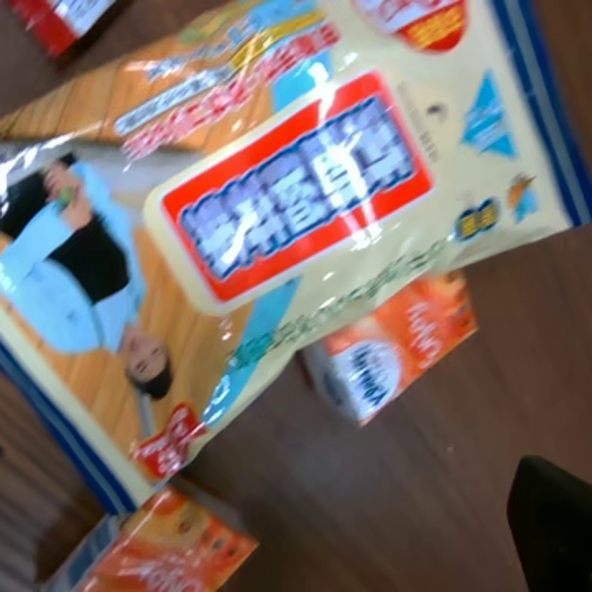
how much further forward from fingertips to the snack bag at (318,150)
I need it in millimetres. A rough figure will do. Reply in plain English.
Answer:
That'd be 102 millimeters.
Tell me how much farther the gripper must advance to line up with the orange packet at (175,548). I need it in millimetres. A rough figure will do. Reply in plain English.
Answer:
Still 68 millimeters.
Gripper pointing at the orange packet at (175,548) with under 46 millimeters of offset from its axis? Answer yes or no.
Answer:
No
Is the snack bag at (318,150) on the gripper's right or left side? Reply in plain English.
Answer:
Right!
